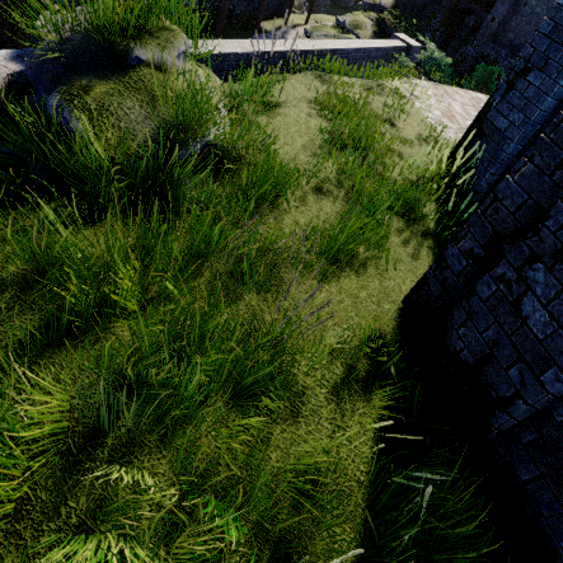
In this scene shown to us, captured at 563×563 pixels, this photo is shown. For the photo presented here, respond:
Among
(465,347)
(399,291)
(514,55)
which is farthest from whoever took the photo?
(514,55)

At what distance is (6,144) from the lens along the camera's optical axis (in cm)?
429

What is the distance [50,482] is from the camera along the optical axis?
2.44 m

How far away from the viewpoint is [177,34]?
503 centimetres

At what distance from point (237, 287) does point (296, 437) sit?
143 centimetres

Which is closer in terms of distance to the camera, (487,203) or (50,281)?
(50,281)

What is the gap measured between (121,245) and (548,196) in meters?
3.19

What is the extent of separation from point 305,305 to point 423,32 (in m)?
25.4

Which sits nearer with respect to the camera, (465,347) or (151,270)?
(465,347)

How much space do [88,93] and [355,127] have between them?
421 centimetres

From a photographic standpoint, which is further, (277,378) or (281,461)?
(277,378)

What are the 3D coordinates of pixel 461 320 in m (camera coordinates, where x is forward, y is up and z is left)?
(3.33, -0.33, -1.52)

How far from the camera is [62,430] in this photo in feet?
8.46

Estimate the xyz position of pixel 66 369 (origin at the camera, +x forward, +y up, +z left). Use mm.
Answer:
(2823, -577, 1411)

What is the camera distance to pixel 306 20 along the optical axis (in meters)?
28.5

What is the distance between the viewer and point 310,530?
102 inches

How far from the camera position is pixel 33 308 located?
306cm

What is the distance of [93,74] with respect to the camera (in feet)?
14.7

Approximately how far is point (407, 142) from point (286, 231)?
3.95m

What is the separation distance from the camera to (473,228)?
3.44 meters

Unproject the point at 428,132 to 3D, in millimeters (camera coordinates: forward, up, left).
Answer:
(8354, 3167, -3153)

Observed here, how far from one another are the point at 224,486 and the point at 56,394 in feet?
4.02

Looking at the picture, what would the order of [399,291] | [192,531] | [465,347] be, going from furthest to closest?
[399,291] > [465,347] > [192,531]
